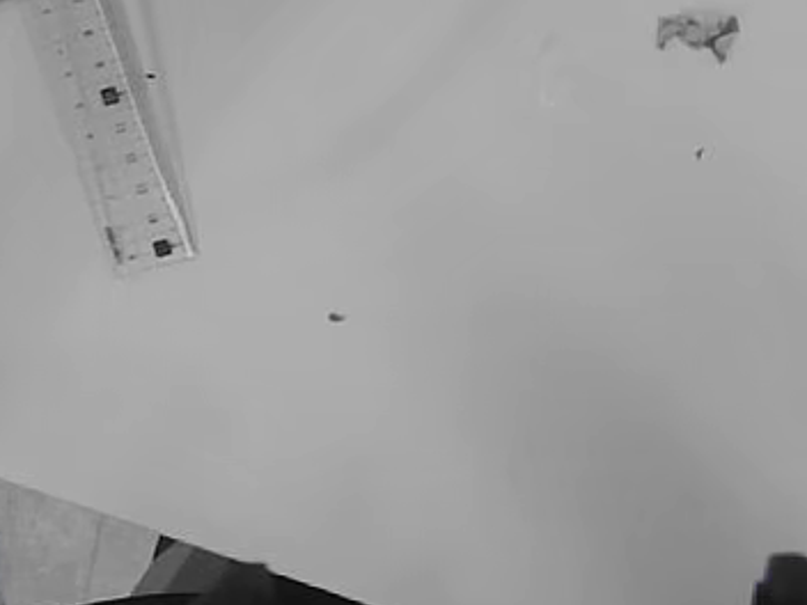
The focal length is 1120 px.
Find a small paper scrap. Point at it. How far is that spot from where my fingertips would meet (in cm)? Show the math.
Where the fingertips would meet: at (509, 590), depth ≈ 12.1 cm
Small paper scrap: at (700, 30), depth ≈ 33.2 cm
Ahead = object depth - fingertip depth = 33.2 - 12.1 = 21.1 cm
Right of the fingertips ≈ 5.4 cm
Down from the fingertips ≈ -12.1 cm
Total distance = √(ahead² + right² + down²) = √(21.1² + 5.4² + (-12.1)²) = 24.9 cm
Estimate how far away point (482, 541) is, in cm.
35.9
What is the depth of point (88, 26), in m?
0.356
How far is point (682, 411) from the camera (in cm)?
34.4
